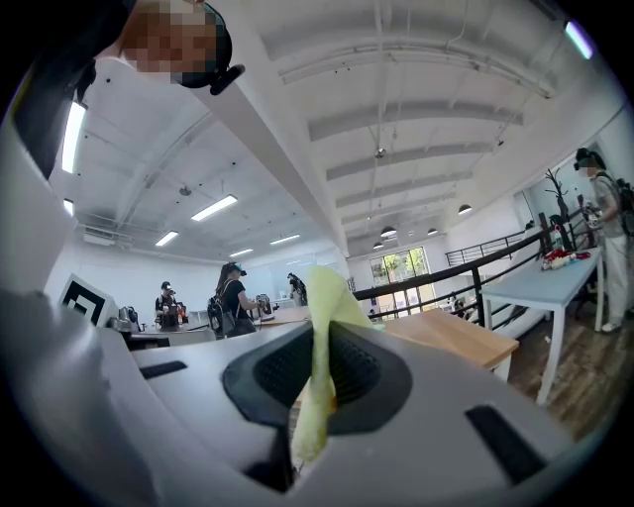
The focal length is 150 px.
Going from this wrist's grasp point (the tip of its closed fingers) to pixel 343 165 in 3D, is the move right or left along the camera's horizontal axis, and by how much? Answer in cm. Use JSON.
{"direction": "right", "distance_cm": 54.6}

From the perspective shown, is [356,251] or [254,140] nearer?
[254,140]

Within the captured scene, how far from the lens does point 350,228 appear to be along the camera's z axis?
7042mm

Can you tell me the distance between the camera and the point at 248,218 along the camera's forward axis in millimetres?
4829

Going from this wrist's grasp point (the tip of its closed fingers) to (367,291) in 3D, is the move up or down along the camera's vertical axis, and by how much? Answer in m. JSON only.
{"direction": "down", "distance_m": 0.332}

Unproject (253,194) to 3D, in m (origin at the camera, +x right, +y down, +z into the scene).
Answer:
(-1.876, -1.453, 3.724)

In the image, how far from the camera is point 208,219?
415.2cm

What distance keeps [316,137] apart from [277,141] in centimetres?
183.1

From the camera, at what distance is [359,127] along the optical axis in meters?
2.121

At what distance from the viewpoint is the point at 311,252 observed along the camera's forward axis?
621.9 centimetres

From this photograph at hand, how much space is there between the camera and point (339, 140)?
2.653 m

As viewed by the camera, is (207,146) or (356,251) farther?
(356,251)

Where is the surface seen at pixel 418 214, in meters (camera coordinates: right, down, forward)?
(4.398, -1.527, 6.031)

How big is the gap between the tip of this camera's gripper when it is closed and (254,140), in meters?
1.163

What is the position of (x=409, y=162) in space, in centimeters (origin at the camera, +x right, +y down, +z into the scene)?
(246.2, -239.3, 351.0)

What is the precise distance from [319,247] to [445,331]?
5.702 m

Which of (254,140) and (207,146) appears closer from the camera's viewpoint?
(254,140)

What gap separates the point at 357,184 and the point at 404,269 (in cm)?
442.0

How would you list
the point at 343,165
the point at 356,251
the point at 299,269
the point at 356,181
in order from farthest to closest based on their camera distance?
1. the point at 356,251
2. the point at 299,269
3. the point at 356,181
4. the point at 343,165

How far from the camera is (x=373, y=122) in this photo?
6.726 feet

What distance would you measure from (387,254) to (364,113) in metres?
5.837

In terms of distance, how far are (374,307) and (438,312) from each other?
717.1 centimetres

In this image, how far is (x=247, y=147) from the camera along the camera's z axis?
0.867 m

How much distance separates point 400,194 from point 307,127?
4.180 meters

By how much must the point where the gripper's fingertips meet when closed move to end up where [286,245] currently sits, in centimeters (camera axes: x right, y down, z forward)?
(-150.9, -17.4, 620.2)

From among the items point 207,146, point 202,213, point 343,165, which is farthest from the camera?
point 343,165

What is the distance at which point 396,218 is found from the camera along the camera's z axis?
6.343 meters
